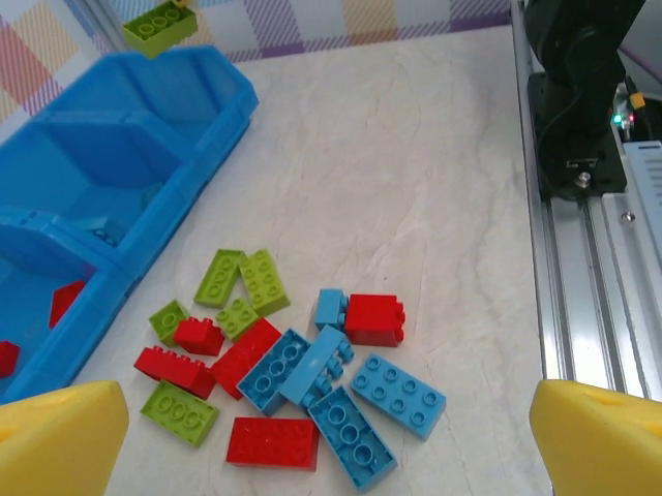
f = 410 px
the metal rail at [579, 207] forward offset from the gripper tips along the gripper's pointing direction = 28.3 cm
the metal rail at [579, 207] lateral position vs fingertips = Right 23.6 cm
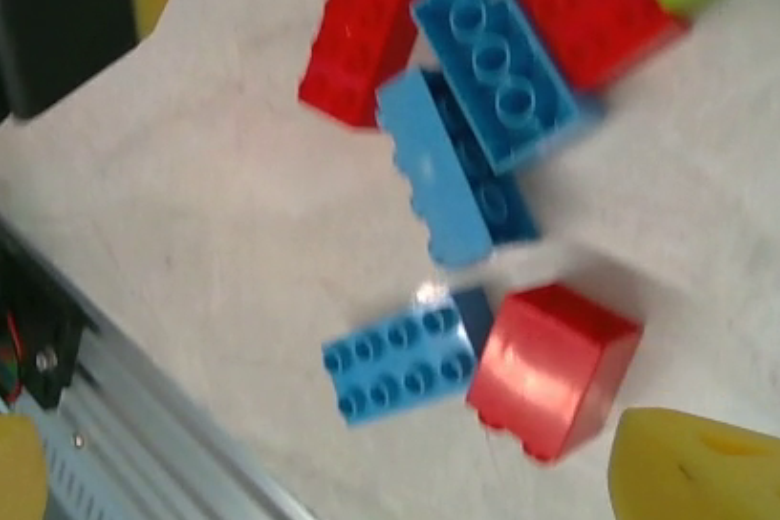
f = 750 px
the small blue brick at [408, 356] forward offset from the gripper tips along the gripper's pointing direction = 13.4 cm
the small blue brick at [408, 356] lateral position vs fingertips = Right 3.1 cm
